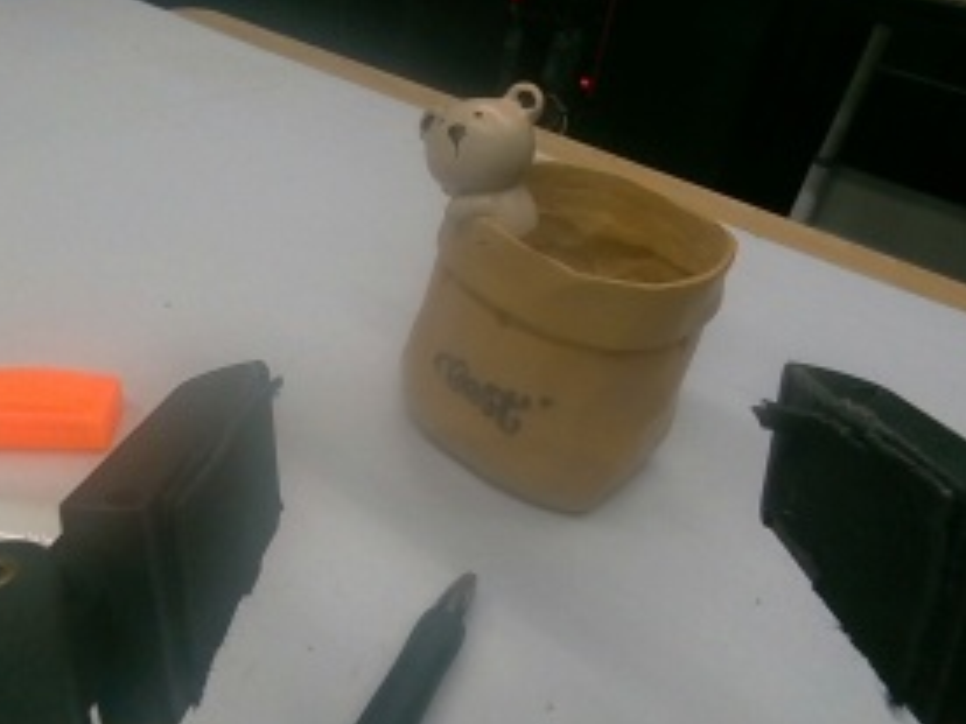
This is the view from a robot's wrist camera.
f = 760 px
Check whether the tan cup measures more than 0.03 meters from side to side. Return a boolean.
true
Work out how far the tan cup is from the camera's viewpoint. Roughly is fine.
The camera sees the tan cup at a depth of 0.18 meters.
